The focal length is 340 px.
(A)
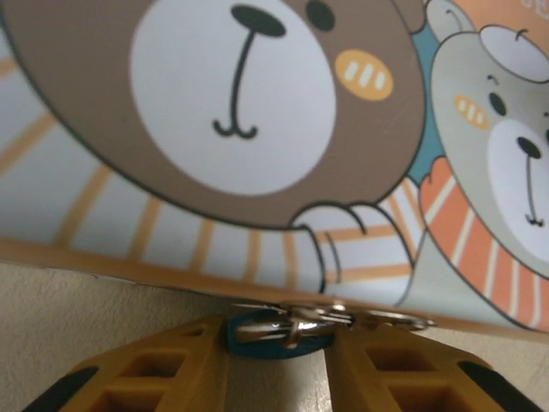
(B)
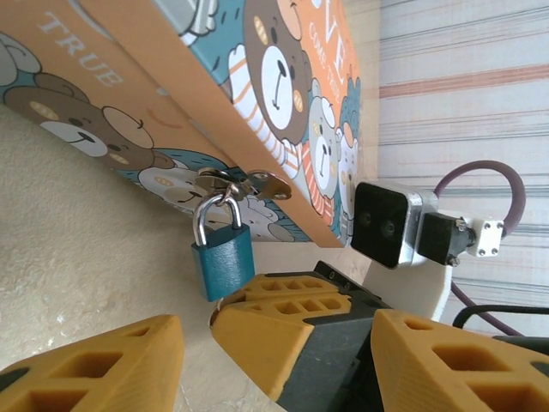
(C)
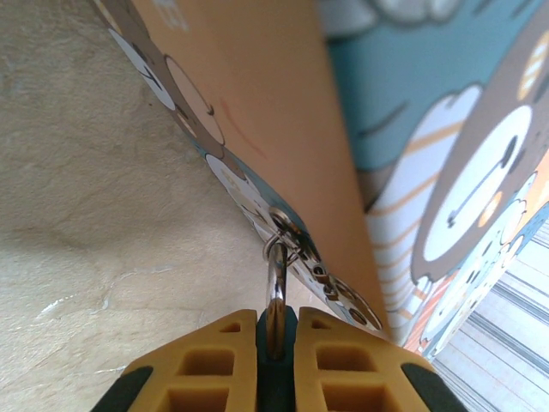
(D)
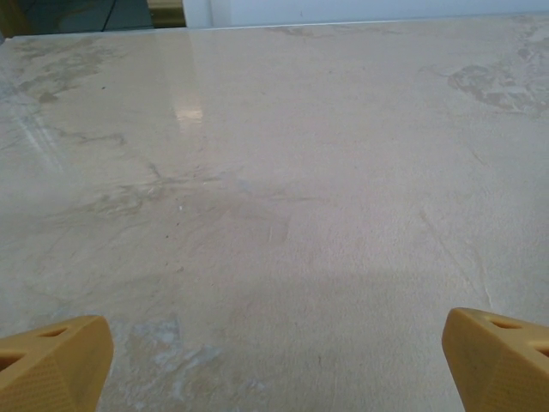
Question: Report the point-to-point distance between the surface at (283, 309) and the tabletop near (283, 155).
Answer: 0.114 m

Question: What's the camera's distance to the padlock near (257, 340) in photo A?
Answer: 0.072 m

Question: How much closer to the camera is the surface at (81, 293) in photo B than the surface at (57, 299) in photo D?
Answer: 0.038 m

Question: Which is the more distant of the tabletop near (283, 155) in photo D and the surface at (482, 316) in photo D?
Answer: the tabletop near (283, 155) in photo D

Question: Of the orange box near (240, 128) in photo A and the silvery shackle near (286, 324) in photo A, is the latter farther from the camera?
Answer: yes

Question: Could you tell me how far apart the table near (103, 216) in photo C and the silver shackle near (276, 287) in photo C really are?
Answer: 0.053 m

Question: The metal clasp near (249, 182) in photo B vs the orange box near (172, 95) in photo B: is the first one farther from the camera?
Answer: yes

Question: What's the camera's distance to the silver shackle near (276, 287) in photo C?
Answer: 0.080 m

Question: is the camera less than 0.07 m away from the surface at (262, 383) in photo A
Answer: no

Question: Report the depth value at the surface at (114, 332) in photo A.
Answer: 0.087 m

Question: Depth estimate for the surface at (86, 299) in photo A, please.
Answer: 0.087 m

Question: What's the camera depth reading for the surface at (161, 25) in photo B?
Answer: 0.063 m

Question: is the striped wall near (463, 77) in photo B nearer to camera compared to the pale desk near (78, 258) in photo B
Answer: no

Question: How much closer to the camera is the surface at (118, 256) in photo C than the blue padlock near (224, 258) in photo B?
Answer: 0.025 m

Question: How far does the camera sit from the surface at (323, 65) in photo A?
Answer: 0.052 m

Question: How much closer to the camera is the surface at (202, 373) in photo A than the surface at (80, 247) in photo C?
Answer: 0.031 m

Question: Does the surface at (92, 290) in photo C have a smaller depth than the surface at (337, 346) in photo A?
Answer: no

